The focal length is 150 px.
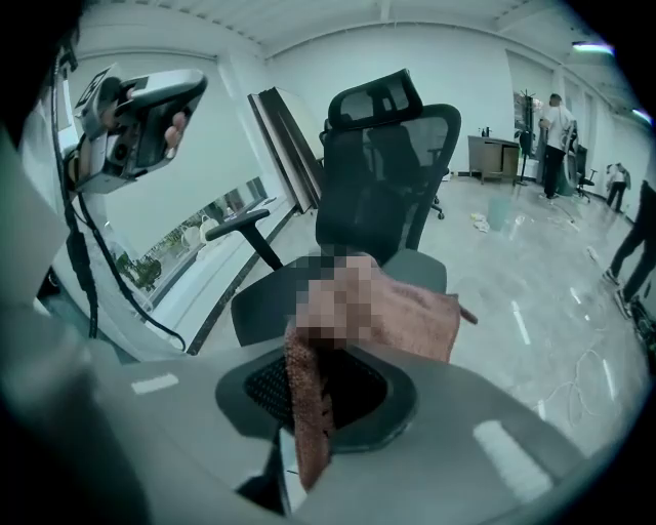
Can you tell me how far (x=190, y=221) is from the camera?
1.422 meters

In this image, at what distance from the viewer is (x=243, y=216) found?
0.534 meters

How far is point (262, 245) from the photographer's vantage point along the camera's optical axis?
1.970 ft

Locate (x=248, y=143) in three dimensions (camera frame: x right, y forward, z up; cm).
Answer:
(-100.9, 167.1, 155.9)

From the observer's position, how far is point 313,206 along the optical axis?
7.901 feet

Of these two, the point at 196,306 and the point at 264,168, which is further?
the point at 264,168

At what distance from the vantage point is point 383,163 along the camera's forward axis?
425 mm

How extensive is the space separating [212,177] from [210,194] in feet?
0.615

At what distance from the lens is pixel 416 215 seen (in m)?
0.383

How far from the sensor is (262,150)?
177.1 centimetres

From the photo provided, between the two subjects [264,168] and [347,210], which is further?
[264,168]

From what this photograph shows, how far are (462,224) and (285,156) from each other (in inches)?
90.75

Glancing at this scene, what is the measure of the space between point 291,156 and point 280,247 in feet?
4.317

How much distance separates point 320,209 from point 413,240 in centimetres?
38.9

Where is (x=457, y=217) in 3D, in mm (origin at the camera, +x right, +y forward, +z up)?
(1398, 1299, 433)

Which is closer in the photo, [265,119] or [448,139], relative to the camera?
[448,139]

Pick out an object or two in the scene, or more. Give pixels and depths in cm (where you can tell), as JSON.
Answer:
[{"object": "chair", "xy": [384, 174], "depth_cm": 43.1}, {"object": "cloth", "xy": [395, 313]}]

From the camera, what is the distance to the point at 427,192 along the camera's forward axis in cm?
35.3
